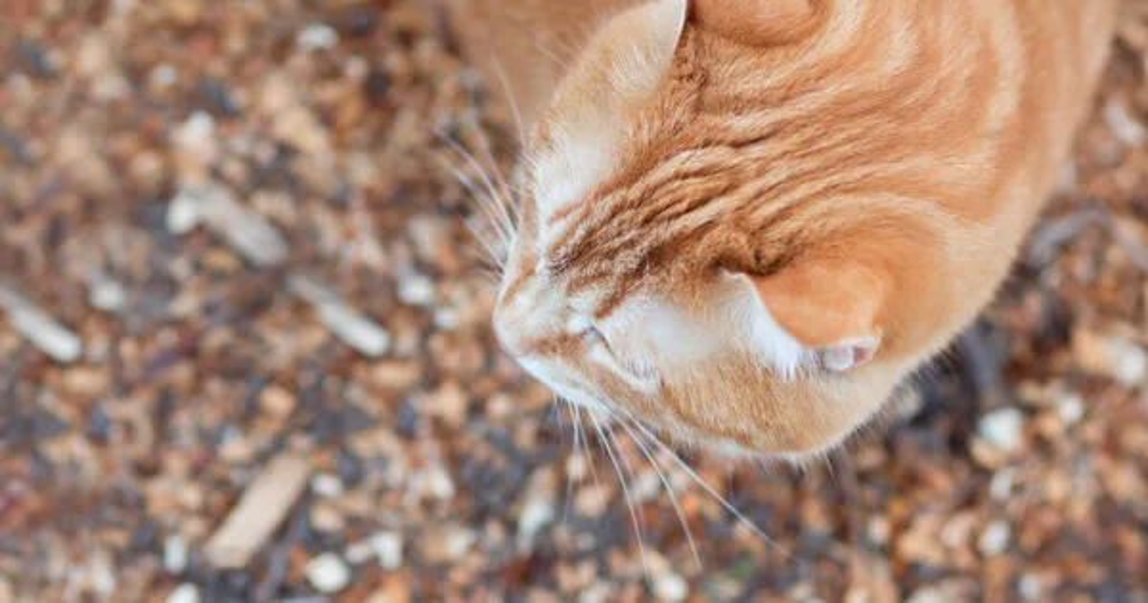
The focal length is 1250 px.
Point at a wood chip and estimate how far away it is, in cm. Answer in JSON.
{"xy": [259, 513], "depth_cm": 36.7}
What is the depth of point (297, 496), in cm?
37.0
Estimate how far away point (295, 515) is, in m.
0.369
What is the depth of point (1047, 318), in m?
0.397
